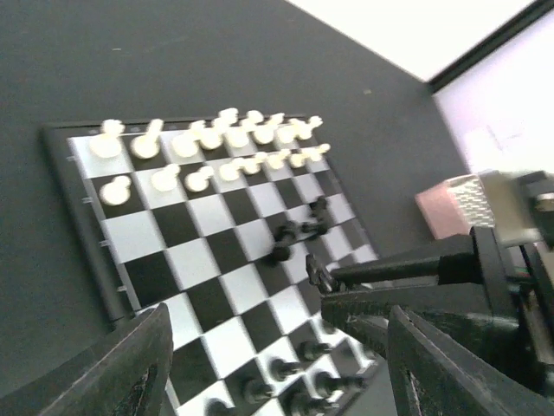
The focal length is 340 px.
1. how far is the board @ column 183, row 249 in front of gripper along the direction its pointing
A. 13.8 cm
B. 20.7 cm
A
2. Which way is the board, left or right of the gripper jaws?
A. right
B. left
B
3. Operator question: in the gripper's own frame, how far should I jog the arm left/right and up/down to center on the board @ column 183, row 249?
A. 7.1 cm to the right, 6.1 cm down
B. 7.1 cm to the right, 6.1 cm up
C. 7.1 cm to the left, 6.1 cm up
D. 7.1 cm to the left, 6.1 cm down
D
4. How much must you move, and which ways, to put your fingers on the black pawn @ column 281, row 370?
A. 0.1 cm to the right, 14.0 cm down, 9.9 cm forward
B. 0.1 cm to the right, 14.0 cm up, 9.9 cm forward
A
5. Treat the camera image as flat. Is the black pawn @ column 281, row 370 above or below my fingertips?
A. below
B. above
A
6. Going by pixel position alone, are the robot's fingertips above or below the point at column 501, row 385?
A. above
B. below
A
